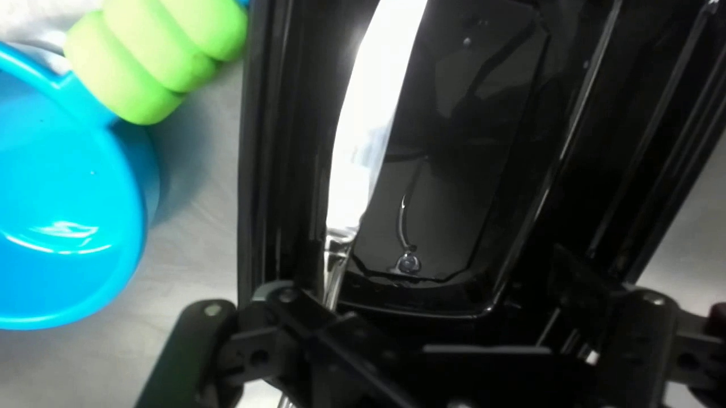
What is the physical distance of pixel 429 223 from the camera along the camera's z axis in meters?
0.210

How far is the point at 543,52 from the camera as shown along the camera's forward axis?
17.0 cm

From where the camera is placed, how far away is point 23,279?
0.194m

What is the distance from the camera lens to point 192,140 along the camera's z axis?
196 millimetres

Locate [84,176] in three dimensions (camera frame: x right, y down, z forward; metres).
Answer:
(-0.127, -0.013, 0.190)

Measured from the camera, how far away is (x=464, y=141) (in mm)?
190

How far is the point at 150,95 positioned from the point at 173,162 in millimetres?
71

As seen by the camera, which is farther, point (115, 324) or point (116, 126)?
point (115, 324)

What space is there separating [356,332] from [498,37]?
0.442 ft

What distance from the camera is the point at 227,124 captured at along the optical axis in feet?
0.634

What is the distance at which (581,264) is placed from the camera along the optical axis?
0.462 feet

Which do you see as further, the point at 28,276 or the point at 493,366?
the point at 28,276

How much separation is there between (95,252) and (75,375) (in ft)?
0.336

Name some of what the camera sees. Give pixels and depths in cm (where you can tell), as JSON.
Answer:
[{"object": "tray", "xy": [448, 199], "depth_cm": 20.4}, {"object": "blade", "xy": [366, 125]}, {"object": "blue bowl", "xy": [62, 192], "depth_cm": 19.3}, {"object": "green handle", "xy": [153, 56], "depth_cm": 12.6}]

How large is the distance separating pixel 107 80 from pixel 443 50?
122 mm

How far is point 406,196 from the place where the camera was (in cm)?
20.3

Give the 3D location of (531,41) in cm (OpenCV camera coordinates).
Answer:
(6.8, -6.7, 16.8)

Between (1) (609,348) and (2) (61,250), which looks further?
(2) (61,250)
